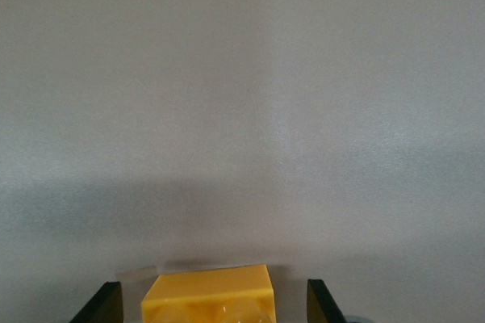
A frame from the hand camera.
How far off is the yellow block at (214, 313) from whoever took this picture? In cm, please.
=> The yellow block at (214, 313) sits about 14.9cm away.
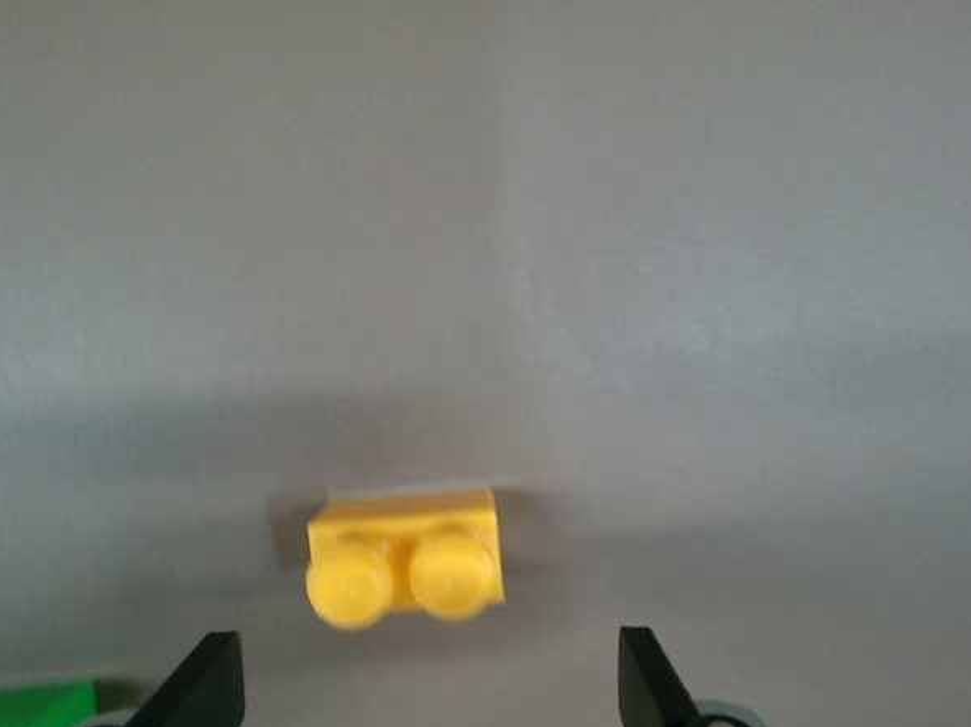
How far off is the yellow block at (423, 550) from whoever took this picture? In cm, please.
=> The yellow block at (423, 550) sits about 20.4cm away.
